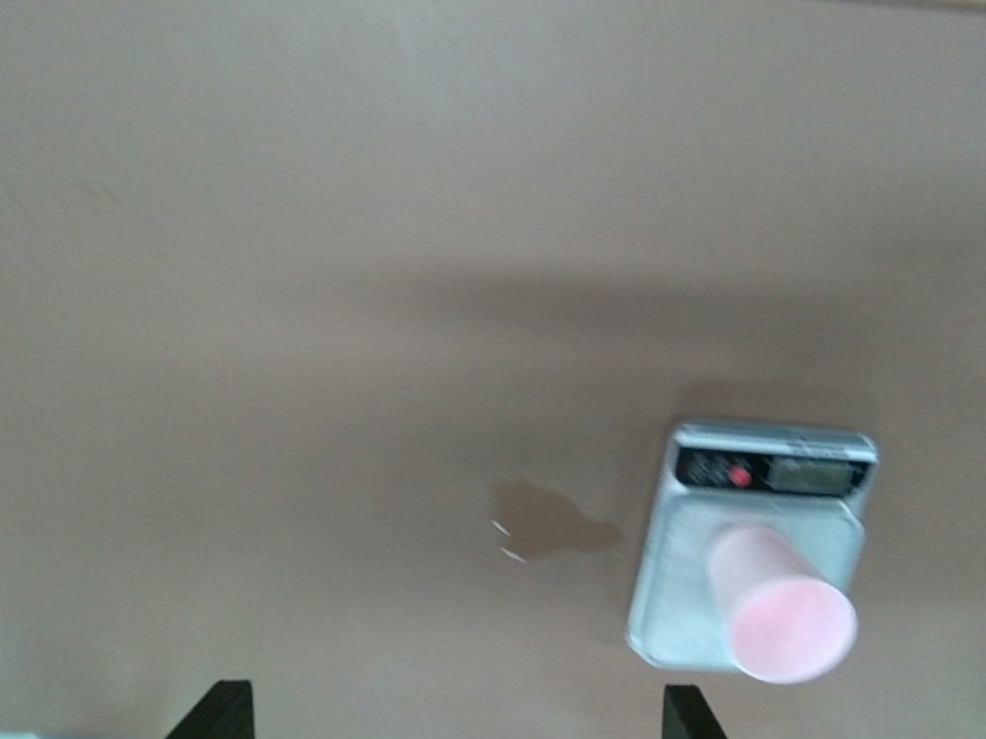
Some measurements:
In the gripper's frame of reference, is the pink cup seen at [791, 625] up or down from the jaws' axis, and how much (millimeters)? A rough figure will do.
In the end effector's frame, the vertical correction needed to align with the pink cup seen at [791, 625] is 74 mm down.
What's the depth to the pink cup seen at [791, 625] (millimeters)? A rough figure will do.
Estimated at 419 mm.
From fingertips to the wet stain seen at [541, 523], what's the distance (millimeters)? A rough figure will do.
Something like 354 mm.
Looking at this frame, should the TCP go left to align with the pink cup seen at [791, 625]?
No
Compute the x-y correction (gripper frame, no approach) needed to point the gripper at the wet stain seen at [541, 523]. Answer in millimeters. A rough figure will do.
Move the gripper 37 mm to the right and 33 mm down.
